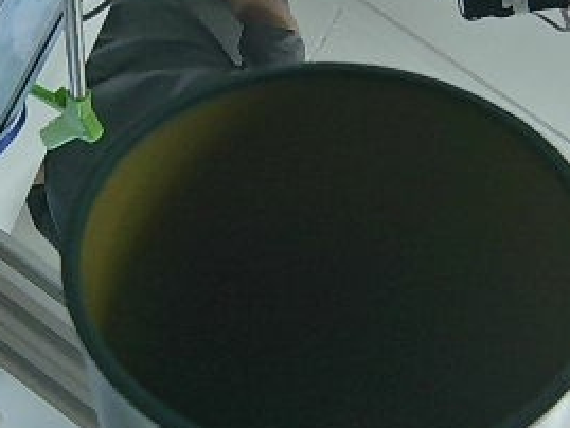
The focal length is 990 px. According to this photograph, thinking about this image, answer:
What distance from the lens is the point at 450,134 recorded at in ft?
0.531

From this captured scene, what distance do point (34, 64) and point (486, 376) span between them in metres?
0.976

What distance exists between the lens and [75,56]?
1016 millimetres

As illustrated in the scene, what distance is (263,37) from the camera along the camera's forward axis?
5.511ft

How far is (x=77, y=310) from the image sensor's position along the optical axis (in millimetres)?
130

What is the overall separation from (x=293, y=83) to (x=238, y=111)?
1.0cm

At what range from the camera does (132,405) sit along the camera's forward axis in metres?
0.121

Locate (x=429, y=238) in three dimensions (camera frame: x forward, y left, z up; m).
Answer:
(0.174, -0.025, -0.004)

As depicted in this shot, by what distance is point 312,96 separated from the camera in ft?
0.540

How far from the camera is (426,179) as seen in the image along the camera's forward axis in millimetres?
168

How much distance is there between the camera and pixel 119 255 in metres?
0.158

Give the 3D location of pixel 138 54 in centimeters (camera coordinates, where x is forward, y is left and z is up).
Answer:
(165.5, 24.8, 27.2)

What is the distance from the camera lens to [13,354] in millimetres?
545

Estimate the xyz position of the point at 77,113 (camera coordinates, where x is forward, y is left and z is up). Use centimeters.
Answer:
(110.2, 23.4, 11.3)

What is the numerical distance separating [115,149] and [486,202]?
6.1cm
